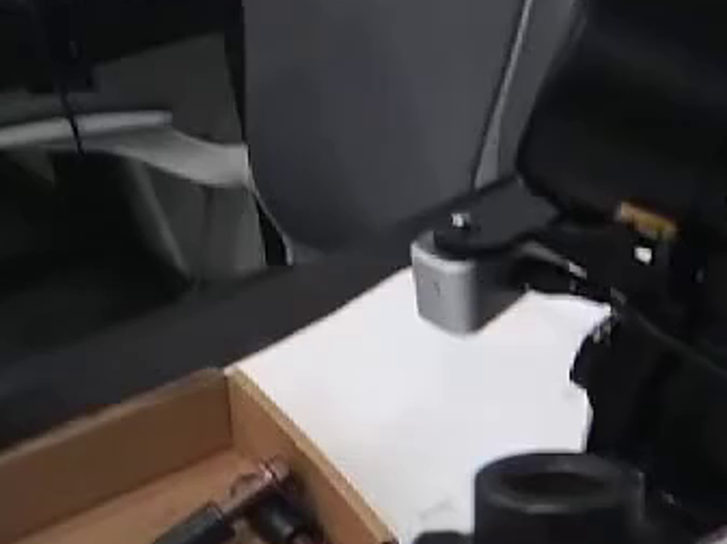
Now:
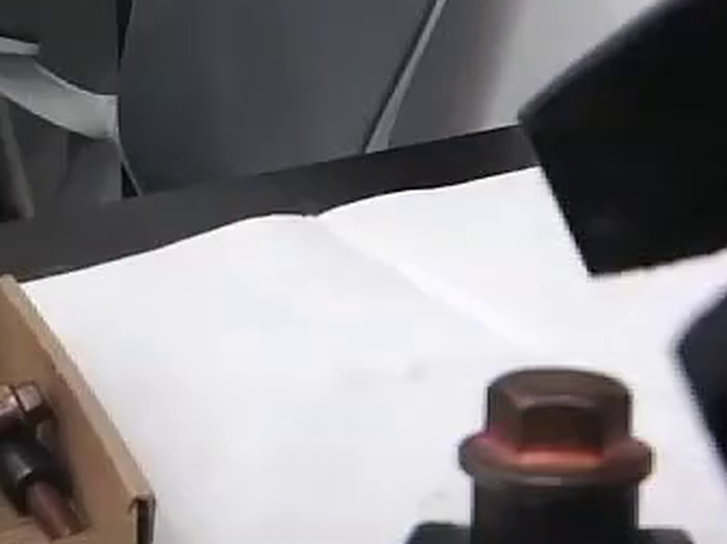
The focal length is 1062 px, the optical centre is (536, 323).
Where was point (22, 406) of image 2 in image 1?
[276, 478]
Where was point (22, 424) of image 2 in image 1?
[277, 491]
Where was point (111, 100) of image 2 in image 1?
[242, 150]
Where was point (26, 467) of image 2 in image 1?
[288, 525]
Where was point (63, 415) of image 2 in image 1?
[306, 479]
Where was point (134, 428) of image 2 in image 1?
[355, 476]
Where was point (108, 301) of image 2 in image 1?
[307, 366]
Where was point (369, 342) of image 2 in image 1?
[526, 368]
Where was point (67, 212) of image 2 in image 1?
[253, 289]
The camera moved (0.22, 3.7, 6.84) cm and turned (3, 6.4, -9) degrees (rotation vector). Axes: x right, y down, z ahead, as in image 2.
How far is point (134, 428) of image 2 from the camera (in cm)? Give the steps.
Same point in image 1: (355, 476)
Lens distortion: small
With the camera's turn undone = (355, 476) rotated by (-3, -6.4, 9) degrees = (201, 497)
Shift in y = 497 − 428 = 69 px
Pixels from centre = 497 − 323 = 174 px
Depth = (focal length × move down − pixels from centre × move ahead) / shift = (1062 × 3.7 − 174 × 6.84) / 69 = (3929.4 − 1190.16) / 69 = 2739.24 / 69 = 39.7 cm
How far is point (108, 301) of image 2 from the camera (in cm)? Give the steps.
Same point in image 1: (307, 366)
Lens distortion: small
With the camera's turn undone = (307, 366) rotated by (-3, -6.4, 9) degrees = (170, 377)
Shift in y = 377 − 301 = 76 px
Pixels from centre = 377 − 323 = 54 px
Depth = (focal length × move down − pixels from centre × move ahead) / shift = (1062 × 3.7 − 54 × 6.84) / 76 = (3929.4 − 369.36) / 76 = 3560.04 / 76 = 46.8 cm
